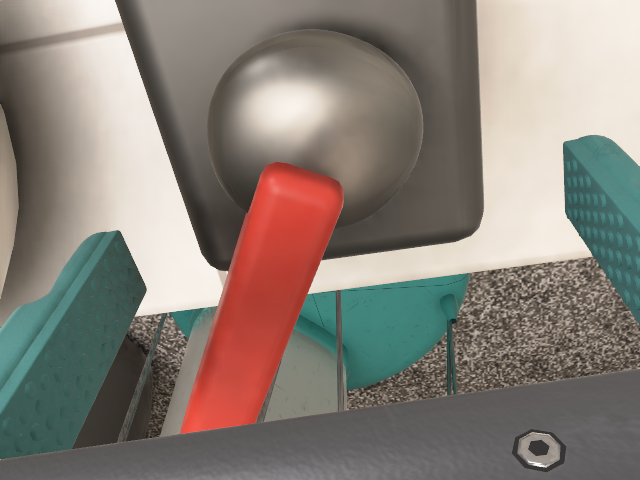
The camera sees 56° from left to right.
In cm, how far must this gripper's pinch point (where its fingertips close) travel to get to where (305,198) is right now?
2.2

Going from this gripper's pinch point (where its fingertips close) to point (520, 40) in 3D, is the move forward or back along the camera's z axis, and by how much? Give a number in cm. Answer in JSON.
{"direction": "forward", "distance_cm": 8.7}

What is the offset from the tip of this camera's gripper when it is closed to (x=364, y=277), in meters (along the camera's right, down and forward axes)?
(0.018, 0.024, 0.151)

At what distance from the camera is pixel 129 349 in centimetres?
127.0

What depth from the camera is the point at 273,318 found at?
150 millimetres

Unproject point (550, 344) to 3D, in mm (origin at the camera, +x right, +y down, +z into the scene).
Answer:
(501, 227, 1304)

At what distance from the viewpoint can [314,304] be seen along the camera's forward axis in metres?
1.001

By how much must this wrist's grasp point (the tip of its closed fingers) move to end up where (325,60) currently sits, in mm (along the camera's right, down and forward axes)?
(-3, -34, -25)

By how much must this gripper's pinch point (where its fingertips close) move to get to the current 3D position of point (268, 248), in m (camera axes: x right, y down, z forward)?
(-0.016, 0.007, -0.014)

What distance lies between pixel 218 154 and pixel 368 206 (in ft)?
0.124

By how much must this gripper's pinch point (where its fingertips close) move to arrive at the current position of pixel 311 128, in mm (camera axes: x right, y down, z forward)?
(-6, -20, -22)

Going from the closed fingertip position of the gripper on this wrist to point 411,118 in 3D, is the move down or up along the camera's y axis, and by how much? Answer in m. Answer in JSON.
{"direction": "up", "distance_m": 0.023}

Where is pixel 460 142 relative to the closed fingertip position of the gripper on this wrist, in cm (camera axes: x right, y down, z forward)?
(3.4, -2.2, 1.0)

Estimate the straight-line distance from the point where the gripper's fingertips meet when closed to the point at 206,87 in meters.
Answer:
0.048

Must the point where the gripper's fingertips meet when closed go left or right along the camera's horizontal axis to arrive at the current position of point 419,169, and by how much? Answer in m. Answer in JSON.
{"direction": "right", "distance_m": 0.023}

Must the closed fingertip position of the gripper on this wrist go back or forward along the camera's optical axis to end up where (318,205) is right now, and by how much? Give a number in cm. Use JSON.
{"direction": "back", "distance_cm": 2.0}

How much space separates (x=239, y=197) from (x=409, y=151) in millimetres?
42

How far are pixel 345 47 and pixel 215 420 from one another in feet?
0.354

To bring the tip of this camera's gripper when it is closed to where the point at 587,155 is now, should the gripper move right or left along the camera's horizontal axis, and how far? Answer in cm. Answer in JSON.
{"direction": "right", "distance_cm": 5.4}

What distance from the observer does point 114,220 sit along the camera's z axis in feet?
0.945
